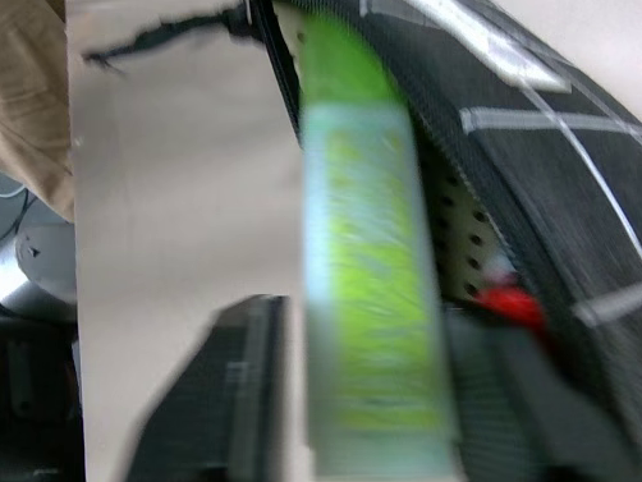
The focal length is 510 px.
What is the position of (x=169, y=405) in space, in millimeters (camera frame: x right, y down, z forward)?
(-19, 21, 63)

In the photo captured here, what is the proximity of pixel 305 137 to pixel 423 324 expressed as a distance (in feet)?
0.16

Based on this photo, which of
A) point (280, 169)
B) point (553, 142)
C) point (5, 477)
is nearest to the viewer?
point (553, 142)

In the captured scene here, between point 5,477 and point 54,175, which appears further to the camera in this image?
point 54,175

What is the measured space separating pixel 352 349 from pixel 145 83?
238 millimetres

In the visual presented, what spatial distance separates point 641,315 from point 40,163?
2.623 feet

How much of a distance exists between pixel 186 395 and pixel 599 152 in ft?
0.29

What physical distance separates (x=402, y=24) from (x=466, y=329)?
68 millimetres

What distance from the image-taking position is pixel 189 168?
235 mm

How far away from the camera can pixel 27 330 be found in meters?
0.38

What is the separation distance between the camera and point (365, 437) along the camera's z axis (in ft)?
0.25

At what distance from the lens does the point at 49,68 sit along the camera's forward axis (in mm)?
621

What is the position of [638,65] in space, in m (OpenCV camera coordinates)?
(0.120, -0.066, 0.195)

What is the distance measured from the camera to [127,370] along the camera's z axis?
0.20 m

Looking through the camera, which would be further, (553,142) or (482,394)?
(553,142)

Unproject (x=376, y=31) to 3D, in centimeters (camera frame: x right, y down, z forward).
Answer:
(1.2, -4.5, 10.9)

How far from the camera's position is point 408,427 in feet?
0.24

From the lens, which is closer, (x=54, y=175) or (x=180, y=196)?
(x=180, y=196)

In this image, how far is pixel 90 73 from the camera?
288mm

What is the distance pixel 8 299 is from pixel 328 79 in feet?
1.30

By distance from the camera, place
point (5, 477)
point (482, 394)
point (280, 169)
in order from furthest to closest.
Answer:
point (5, 477)
point (280, 169)
point (482, 394)

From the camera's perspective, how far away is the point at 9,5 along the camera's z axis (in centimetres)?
55.6

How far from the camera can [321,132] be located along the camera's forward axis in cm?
10.4
